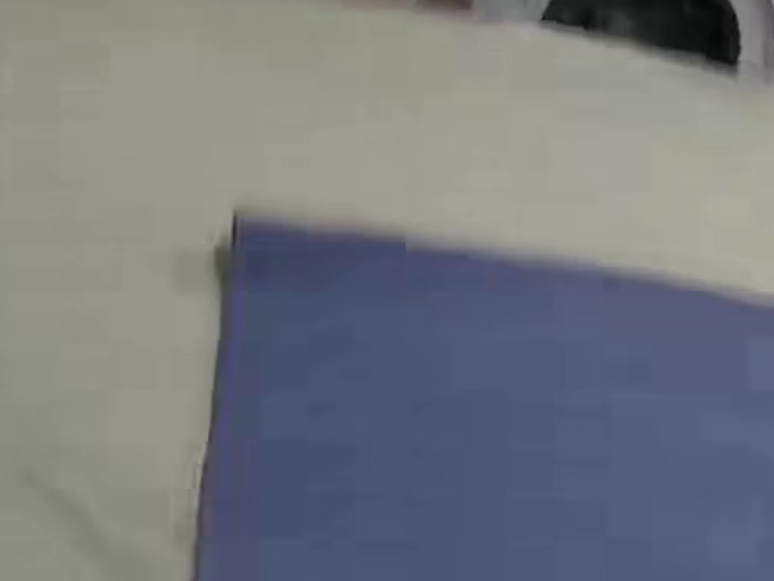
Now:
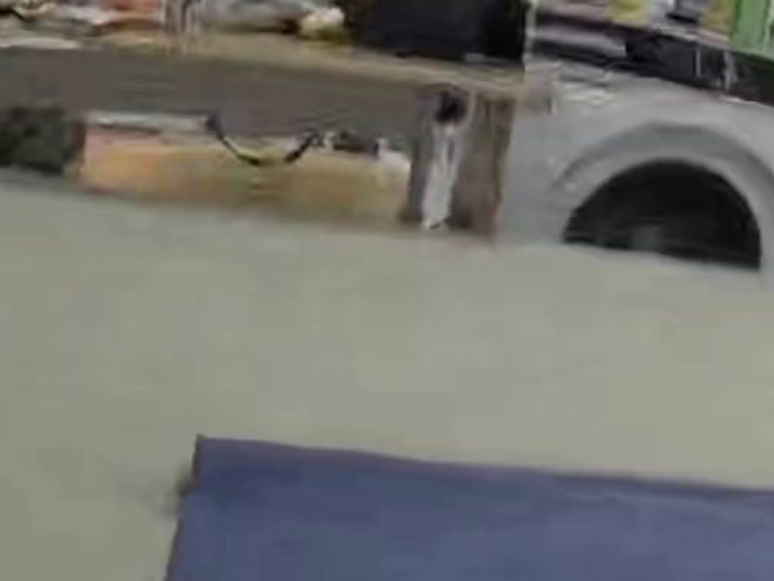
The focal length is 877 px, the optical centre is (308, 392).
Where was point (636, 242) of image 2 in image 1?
[611, 23]
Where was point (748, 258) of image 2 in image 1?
[727, 55]
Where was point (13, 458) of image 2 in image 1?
[40, 234]
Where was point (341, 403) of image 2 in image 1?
[360, 179]
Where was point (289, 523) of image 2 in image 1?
[328, 303]
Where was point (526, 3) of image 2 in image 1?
out of view
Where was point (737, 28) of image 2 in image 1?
out of view
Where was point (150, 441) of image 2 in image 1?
[184, 217]
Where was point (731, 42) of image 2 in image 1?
out of view
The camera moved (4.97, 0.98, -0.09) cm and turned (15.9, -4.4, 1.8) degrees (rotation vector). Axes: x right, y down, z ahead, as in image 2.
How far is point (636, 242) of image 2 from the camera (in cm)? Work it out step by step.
Match in image 1: (611, 23)
Lens distortion: too large to triangulate
Estimated depth ≈ 133.5 cm
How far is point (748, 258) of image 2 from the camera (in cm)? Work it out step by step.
Match in image 1: (727, 55)
Lens distortion: too large to triangulate
Estimated depth ≈ 132.2 cm
